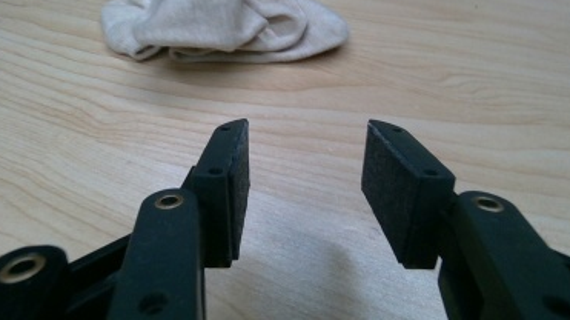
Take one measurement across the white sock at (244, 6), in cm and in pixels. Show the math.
Actual span: about 14.9 cm
Edge pixels: (106, 4), (326, 8)
Apparent span = sqrt((326 - 106)^2 + (8 - 4)^2) = 220 px
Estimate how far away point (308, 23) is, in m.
0.197
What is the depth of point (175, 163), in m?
0.143
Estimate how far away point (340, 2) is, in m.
0.245
